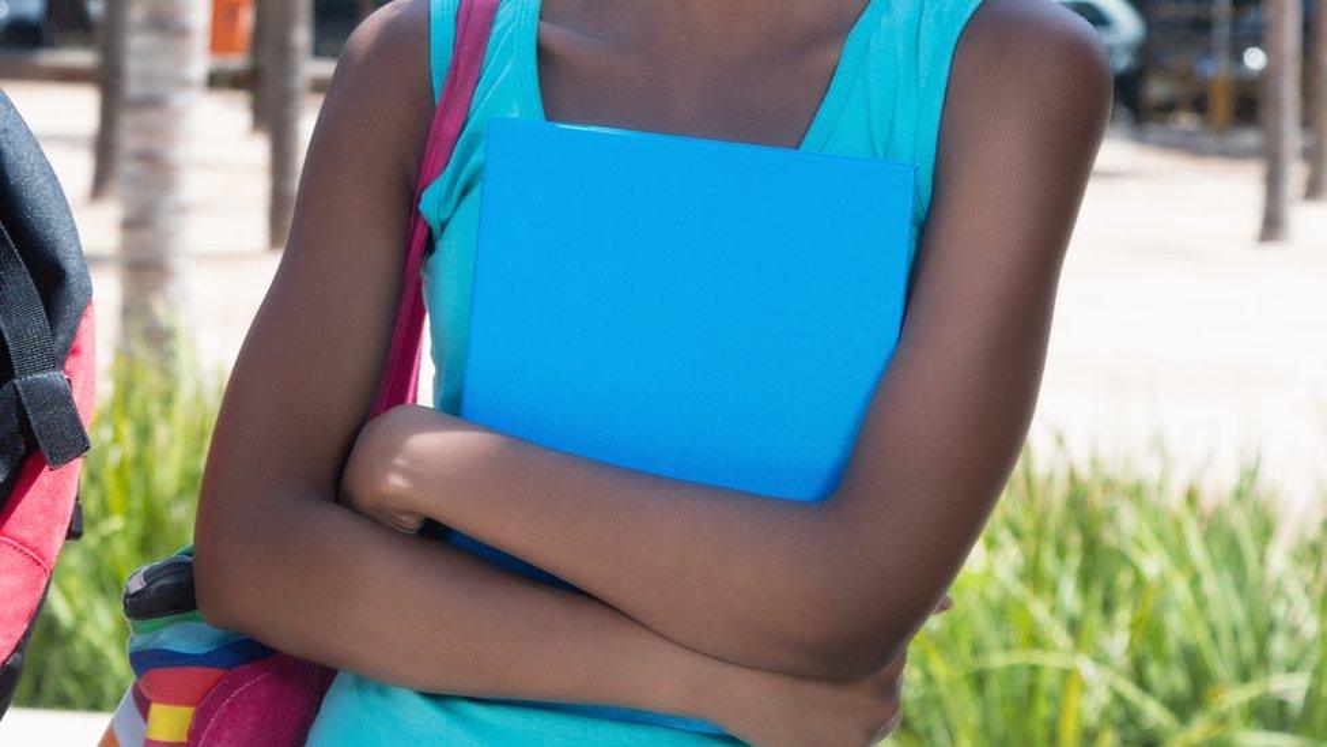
Operator: Teleop here, how wide is the blue notebook at (685, 302) so I can set the jaws?
Robot: 0.22m
Operator: Let me know the depth of the blue notebook at (685, 302).
Robot: 1.44m
